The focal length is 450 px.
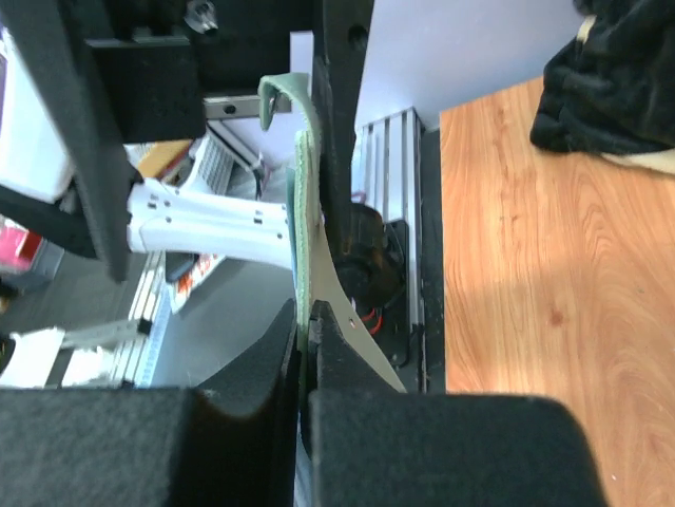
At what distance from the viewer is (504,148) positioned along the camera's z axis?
0.58m

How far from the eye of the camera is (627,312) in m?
0.42

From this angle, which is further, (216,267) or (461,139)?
(216,267)

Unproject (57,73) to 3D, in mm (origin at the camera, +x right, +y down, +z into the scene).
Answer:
(-91, -59, 144)

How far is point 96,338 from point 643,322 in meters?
0.86

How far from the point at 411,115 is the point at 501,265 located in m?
0.31

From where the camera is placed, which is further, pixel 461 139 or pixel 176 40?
pixel 461 139

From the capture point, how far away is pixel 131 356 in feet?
2.58

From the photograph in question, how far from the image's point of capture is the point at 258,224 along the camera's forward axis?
0.45 m

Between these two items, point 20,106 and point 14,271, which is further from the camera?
point 14,271

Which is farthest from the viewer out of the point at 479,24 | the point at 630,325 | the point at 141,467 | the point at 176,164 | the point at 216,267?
the point at 176,164

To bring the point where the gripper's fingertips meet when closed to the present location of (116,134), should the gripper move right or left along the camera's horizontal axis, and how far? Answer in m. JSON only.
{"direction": "left", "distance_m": 0.082}

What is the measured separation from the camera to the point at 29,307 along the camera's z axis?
10.055 ft

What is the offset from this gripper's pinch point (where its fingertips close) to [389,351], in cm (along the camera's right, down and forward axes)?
(6.9, 9.3, 37.5)

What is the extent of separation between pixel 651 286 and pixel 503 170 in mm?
215

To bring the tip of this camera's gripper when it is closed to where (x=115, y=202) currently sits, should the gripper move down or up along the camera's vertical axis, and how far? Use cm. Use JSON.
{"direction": "up", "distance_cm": 3.8}

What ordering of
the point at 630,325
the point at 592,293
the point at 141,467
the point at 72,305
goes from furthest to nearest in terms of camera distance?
the point at 72,305 > the point at 592,293 > the point at 630,325 > the point at 141,467

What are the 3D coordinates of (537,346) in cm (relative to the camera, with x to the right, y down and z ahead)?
(19.5, 9.1, 44.6)

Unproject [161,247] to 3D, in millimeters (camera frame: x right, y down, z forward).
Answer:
(-174, -6, 445)

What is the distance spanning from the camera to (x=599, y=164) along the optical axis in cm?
50.3

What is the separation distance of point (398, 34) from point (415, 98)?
0.11m

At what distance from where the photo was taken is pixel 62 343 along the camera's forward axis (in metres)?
0.90

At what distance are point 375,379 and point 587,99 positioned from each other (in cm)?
49.8

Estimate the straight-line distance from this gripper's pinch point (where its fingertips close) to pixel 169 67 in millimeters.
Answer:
116

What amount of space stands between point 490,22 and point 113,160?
558 millimetres

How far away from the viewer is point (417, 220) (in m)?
0.61

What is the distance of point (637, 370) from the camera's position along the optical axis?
0.39m
